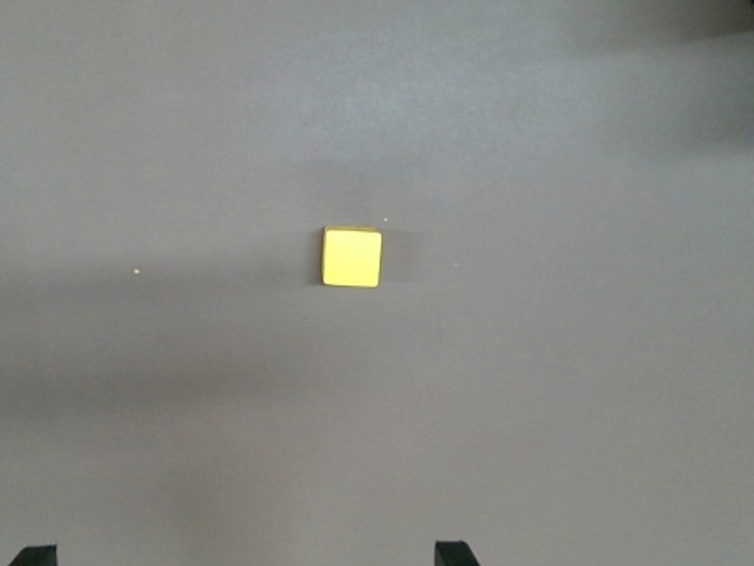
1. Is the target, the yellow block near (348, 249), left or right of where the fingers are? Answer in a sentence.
The yellow block near (348, 249) is positioned to the gripper's right.
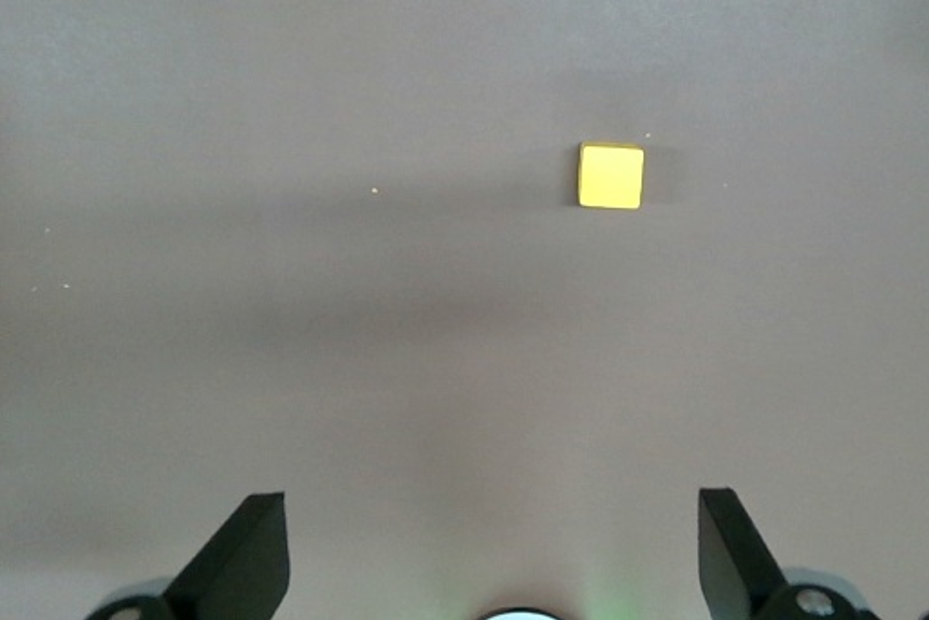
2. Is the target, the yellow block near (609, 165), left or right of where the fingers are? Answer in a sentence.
The yellow block near (609, 165) is positioned to the gripper's right.
